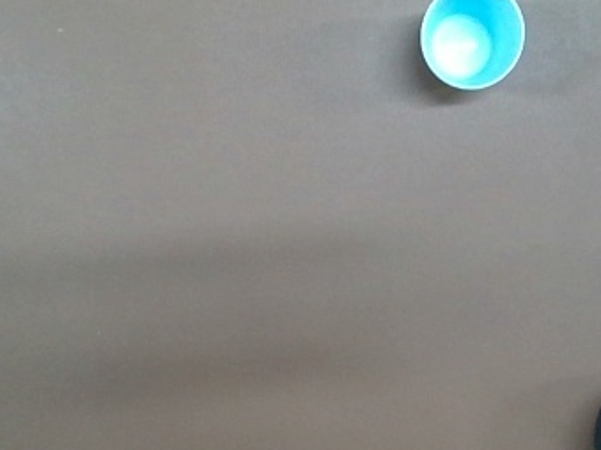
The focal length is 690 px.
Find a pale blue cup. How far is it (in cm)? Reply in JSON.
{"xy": [470, 23], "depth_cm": 56.7}
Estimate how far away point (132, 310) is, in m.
0.66
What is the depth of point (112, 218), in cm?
63.4
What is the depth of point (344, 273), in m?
0.64
